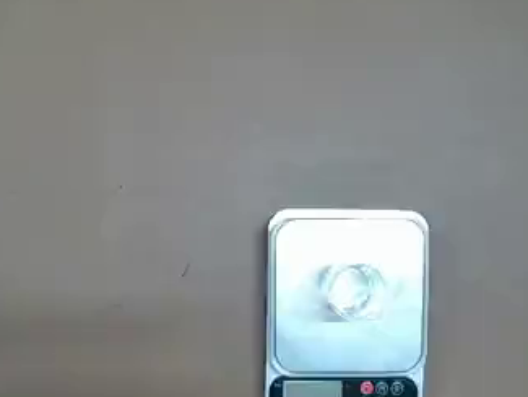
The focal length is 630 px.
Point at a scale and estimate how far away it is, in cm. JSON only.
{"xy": [346, 296], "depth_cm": 56.3}
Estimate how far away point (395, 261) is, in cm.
56.1
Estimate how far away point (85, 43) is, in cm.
58.1
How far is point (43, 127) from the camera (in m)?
0.588
